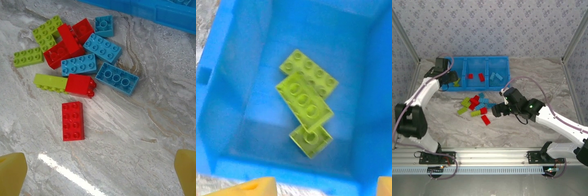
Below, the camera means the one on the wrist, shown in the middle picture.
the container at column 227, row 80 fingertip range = 115 millimetres
